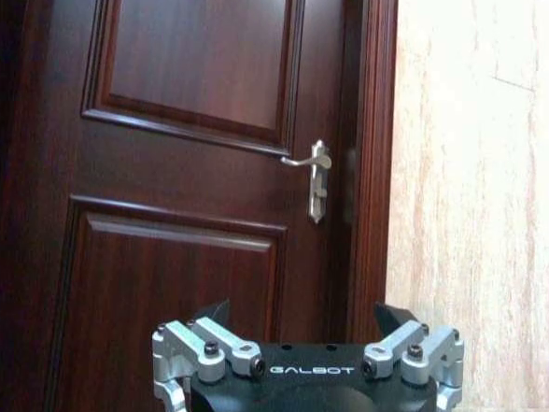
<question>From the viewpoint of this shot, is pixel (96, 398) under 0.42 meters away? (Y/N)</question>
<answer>N.</answer>
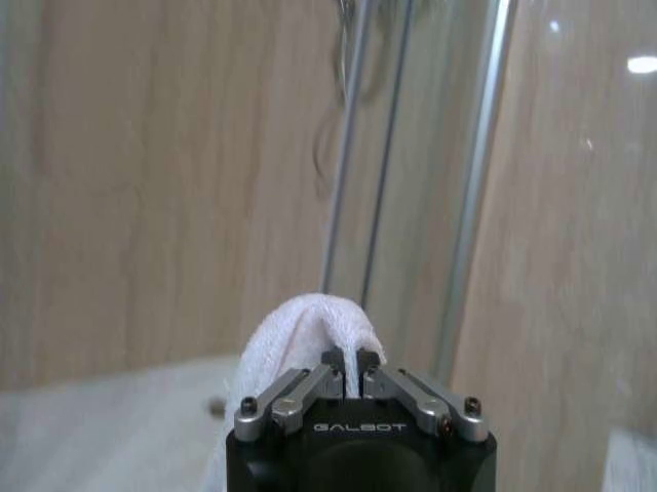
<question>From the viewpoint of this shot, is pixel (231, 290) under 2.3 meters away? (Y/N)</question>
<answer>Y.</answer>
